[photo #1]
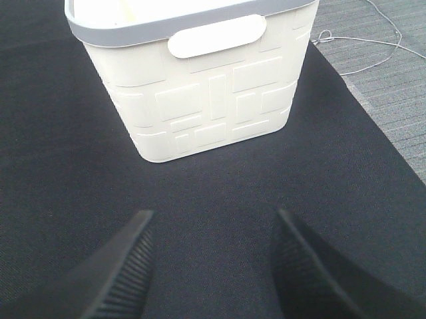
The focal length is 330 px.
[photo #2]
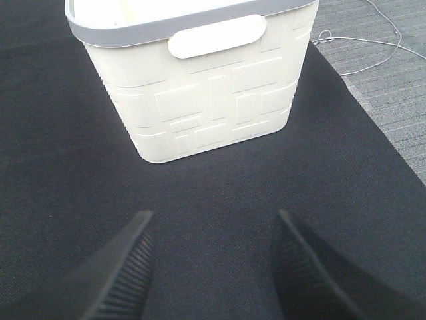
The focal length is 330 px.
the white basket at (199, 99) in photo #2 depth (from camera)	32.7 centimeters
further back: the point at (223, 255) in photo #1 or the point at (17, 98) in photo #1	the point at (17, 98) in photo #1
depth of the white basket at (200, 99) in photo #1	32.7 centimeters
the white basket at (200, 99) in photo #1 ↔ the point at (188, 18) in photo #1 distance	9.2 centimeters
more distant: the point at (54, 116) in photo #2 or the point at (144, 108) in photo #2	the point at (54, 116) in photo #2
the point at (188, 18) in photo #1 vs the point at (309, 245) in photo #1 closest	the point at (309, 245) in photo #1
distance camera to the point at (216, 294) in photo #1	30.8 centimeters
